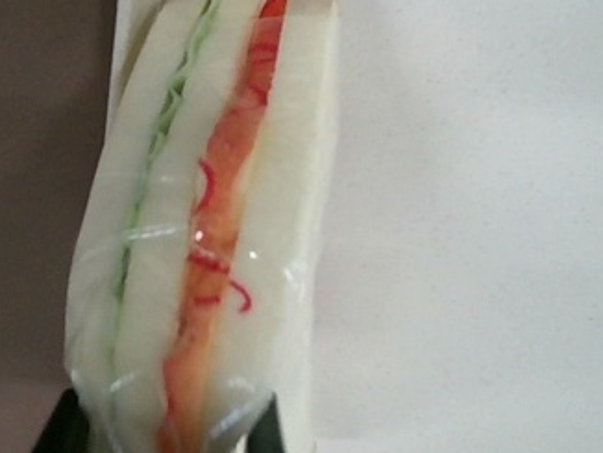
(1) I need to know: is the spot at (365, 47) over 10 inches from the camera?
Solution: no
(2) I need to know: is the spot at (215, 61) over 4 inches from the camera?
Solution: yes
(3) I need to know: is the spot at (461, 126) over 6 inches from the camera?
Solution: yes
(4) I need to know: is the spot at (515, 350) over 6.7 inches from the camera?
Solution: yes
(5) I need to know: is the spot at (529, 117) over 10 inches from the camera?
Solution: no
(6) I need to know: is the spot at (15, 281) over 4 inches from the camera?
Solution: yes
